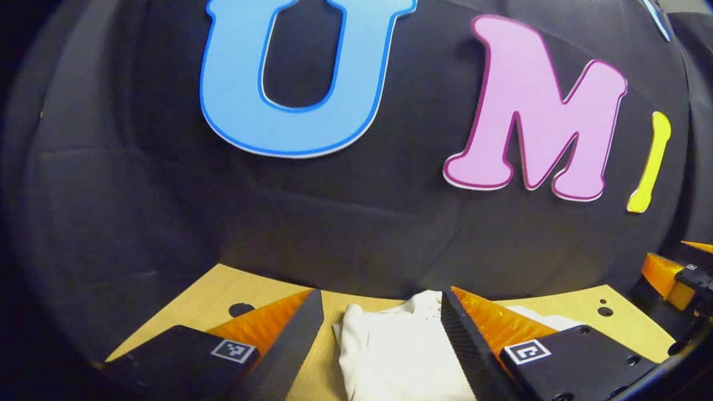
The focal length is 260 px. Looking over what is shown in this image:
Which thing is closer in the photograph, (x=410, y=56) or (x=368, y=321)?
(x=410, y=56)

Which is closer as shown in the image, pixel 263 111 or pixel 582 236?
pixel 263 111

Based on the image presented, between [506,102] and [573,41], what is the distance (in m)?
0.215

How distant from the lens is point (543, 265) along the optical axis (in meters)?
0.434

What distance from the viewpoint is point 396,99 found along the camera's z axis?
1.053 feet

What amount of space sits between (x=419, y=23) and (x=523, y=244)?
46.8 centimetres

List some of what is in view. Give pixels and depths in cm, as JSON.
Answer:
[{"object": "cream garment", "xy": [397, 358], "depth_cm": 34.8}]

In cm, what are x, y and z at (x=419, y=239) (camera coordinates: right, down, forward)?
(10.8, 7.8, 43.1)

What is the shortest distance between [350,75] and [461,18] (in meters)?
0.191

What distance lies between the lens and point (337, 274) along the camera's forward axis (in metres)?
0.504

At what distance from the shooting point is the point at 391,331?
40.7 cm

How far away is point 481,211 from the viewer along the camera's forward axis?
390 mm

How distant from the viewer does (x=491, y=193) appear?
369 millimetres

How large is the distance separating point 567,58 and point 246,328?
527mm

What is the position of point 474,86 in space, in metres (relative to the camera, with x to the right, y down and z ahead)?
(0.163, -0.178, 0.299)

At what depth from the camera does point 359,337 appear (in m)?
0.372

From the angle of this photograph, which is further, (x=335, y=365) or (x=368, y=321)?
(x=368, y=321)

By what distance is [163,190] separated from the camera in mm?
454
